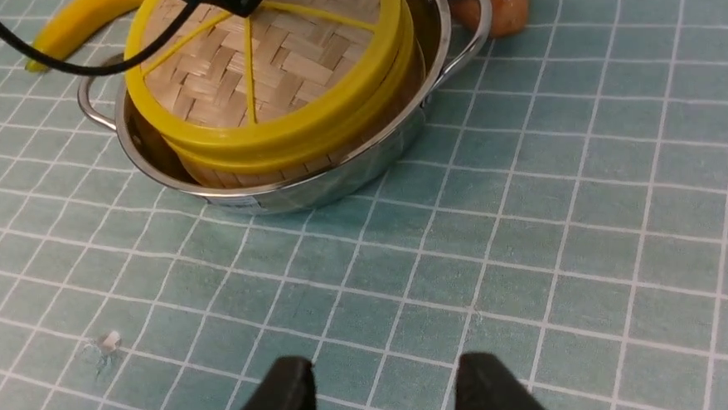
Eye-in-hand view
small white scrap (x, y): (109, 339)
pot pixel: (340, 186)
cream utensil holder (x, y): cream utensil holder not visible
